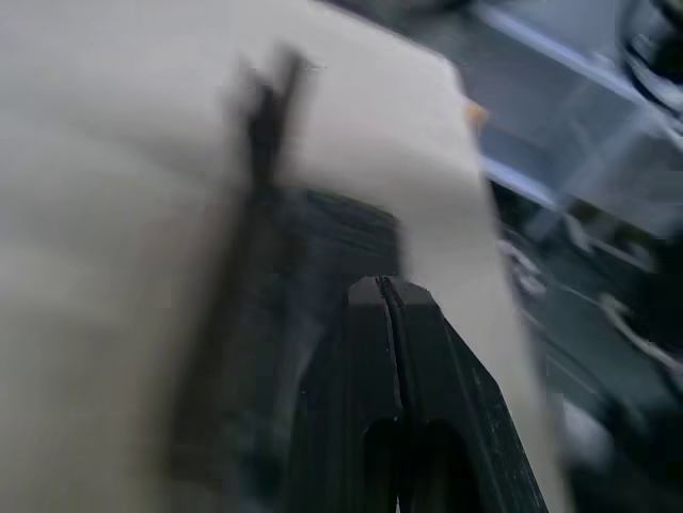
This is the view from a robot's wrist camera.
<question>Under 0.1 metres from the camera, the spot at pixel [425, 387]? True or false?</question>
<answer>true</answer>
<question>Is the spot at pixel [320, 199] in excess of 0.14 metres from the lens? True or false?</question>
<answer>true</answer>
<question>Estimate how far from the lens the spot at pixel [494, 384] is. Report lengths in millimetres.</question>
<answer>approximately 65 millimetres</answer>
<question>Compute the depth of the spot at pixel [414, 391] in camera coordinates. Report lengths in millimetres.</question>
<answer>approximately 61 millimetres</answer>
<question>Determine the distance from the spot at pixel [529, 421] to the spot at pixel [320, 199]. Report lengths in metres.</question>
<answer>approximately 0.178 metres</answer>
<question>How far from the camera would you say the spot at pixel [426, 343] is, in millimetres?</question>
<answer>approximately 68 millimetres</answer>
